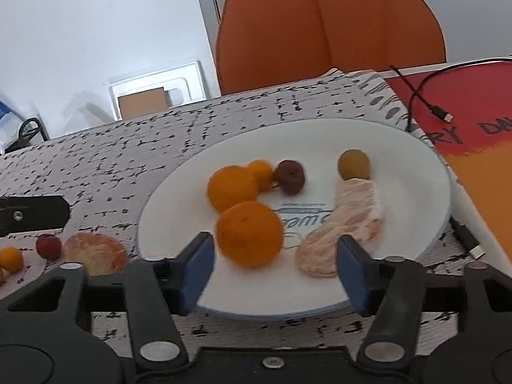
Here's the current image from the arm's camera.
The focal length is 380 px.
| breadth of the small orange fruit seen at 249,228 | 0.04 m. |
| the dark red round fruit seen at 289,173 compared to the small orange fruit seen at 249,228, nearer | The small orange fruit. |
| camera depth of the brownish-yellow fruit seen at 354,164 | 0.29 m. |
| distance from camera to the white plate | 0.25 m. |
